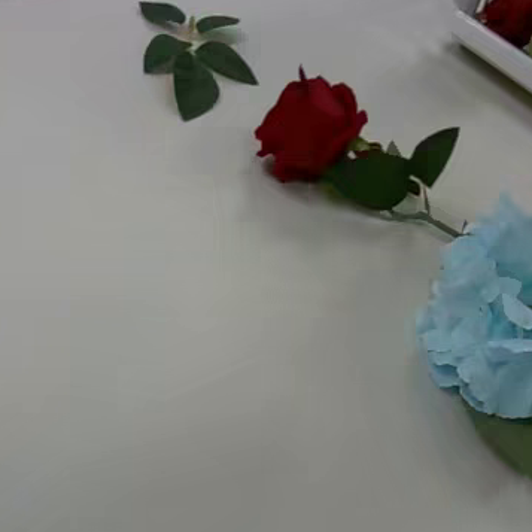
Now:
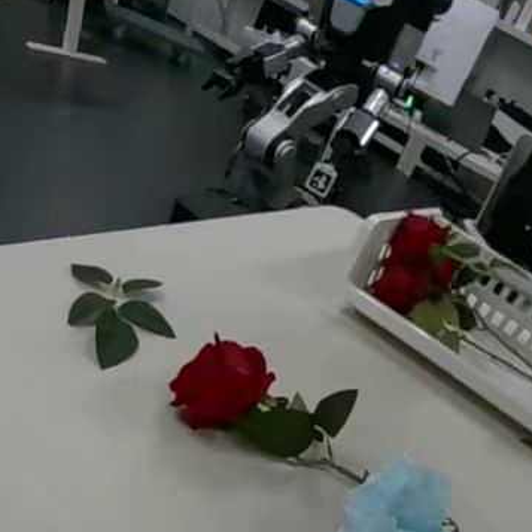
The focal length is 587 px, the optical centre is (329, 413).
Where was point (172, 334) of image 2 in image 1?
[254, 80]
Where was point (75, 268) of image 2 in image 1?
[144, 7]
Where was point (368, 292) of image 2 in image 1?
[478, 20]
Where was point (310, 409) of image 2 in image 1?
[406, 155]
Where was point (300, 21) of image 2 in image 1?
out of view
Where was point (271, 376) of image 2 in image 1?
[363, 116]
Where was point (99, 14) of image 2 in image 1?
out of view
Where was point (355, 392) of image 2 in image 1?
[456, 131]
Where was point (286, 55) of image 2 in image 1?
out of view
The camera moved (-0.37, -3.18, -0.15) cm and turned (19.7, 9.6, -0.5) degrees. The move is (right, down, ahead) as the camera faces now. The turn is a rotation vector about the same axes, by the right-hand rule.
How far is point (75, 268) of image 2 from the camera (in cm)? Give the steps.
Match in image 1: (144, 7)
Lens distortion: too large to triangulate
Depth by eye ≈ 57.3 cm
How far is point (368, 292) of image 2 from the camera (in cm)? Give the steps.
Match in image 1: (478, 20)
Lens distortion: too large to triangulate
Depth by eye ≈ 81.2 cm
